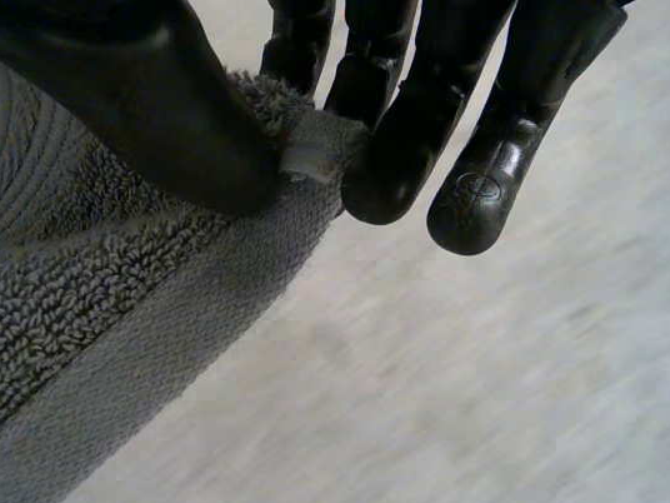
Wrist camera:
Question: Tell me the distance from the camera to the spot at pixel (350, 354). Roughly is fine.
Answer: 22 inches

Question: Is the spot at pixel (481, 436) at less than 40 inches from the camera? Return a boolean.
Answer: true

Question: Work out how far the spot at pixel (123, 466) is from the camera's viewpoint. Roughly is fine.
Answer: 19 inches

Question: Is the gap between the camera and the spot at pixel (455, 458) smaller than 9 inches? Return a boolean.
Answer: false

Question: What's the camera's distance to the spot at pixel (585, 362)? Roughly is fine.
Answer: 24 inches

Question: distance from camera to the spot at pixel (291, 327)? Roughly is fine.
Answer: 21 inches

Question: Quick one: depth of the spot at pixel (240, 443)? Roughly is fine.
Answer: 20 inches

